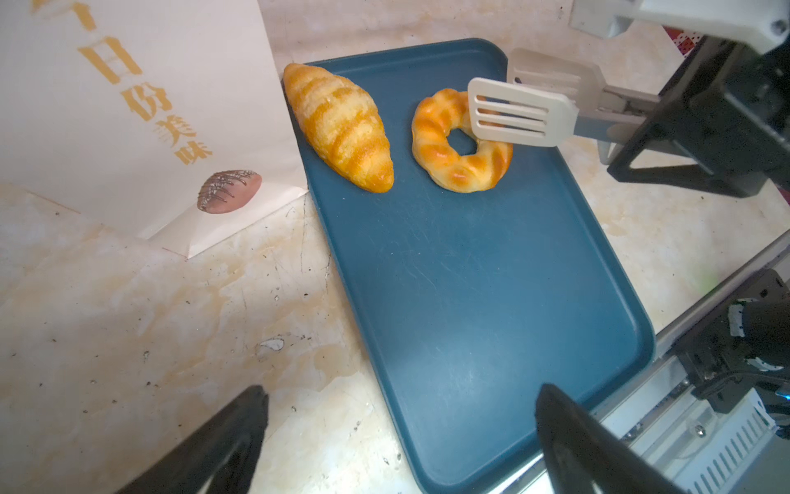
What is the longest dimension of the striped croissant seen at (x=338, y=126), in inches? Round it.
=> That's around 4 in.
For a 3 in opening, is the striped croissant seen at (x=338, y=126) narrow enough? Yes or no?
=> yes
